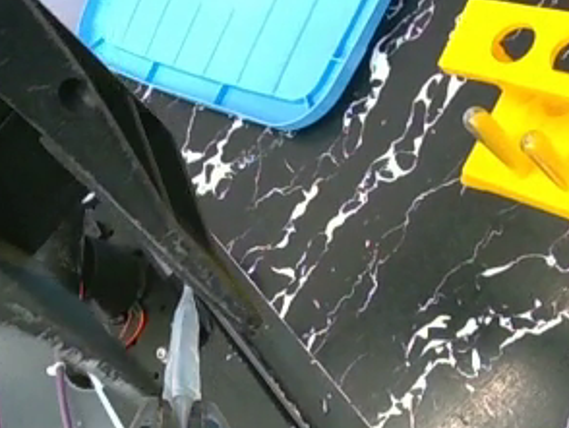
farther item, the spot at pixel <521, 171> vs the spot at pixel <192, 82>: spot at pixel <192, 82>
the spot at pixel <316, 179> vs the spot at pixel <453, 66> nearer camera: spot at pixel <453, 66>
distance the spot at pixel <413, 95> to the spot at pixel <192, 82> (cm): 21
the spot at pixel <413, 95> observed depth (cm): 54
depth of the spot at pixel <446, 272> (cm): 49
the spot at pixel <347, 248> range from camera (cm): 53
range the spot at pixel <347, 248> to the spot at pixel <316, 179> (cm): 6
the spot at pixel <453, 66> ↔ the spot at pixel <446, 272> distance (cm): 13
